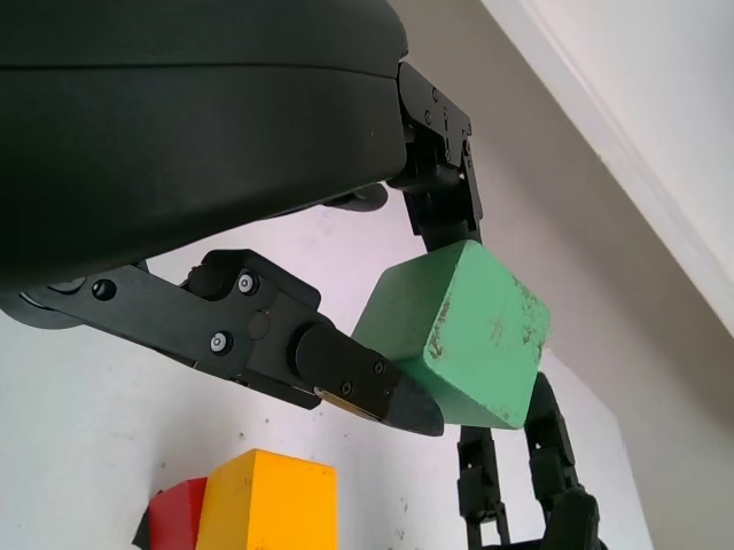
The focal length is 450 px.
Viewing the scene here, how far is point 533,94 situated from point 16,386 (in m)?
0.543

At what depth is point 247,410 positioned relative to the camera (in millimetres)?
304

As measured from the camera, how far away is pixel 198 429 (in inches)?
10.83

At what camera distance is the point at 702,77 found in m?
0.467

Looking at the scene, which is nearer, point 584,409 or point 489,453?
point 489,453

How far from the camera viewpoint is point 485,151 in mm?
576

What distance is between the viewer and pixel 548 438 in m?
0.259

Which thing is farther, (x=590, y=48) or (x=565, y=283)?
(x=565, y=283)

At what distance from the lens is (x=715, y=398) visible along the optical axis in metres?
0.734

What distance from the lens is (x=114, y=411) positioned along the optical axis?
248mm

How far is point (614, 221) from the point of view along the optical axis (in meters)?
0.593

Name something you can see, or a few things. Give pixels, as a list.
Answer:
- green block (459, 332)

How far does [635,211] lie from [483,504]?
1.548ft

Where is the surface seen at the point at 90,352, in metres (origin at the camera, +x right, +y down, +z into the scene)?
(-0.158, 0.046, 0.254)

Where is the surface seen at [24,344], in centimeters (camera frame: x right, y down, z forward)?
(-18.0, 3.9, 23.4)

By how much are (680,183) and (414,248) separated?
328 millimetres

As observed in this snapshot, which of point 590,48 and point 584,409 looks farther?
point 584,409

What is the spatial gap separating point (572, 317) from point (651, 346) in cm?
13.4
